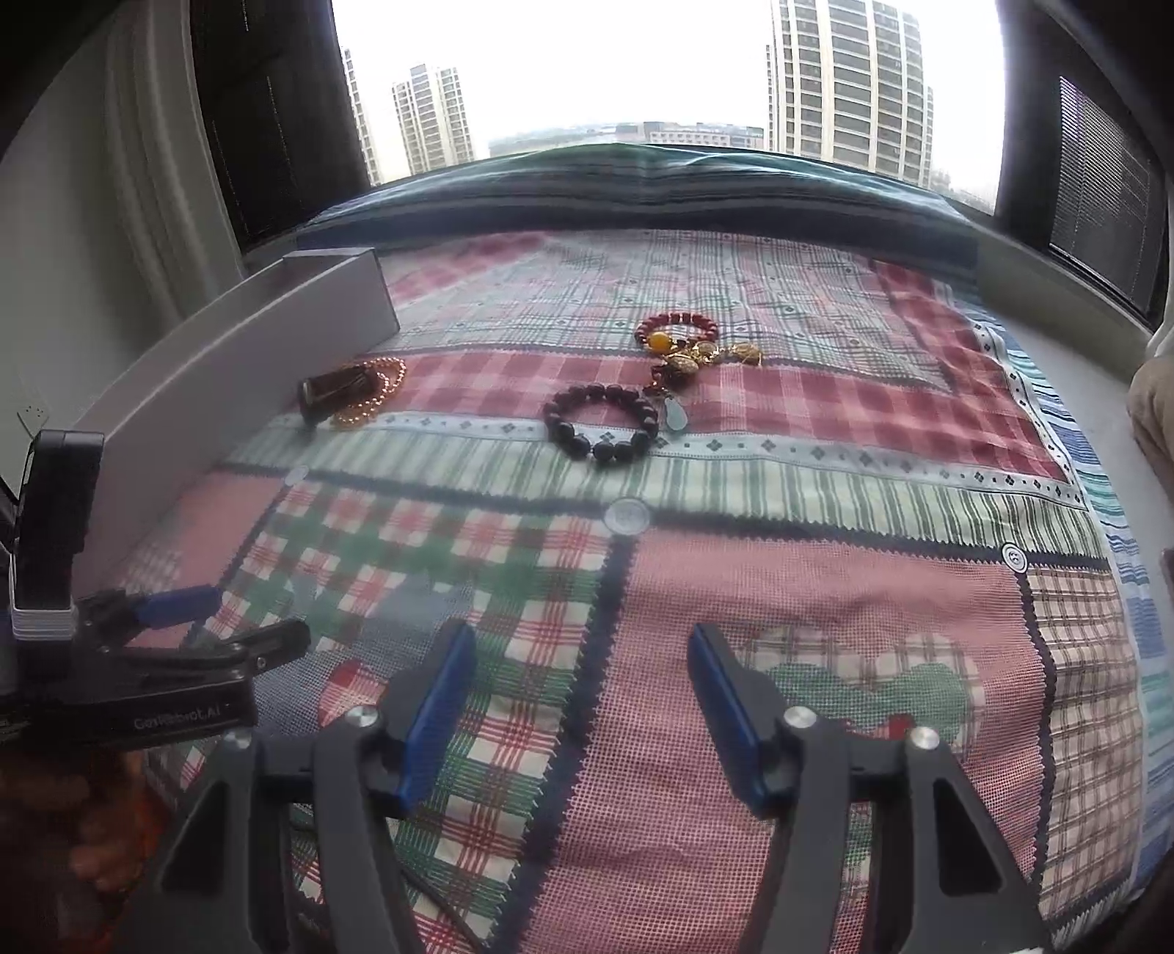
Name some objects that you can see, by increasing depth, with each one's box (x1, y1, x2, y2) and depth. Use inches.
1. dark bead bracelet: [542, 382, 659, 464], 10.5 in
2. red bead bracelet: [634, 312, 719, 347], 13.5 in

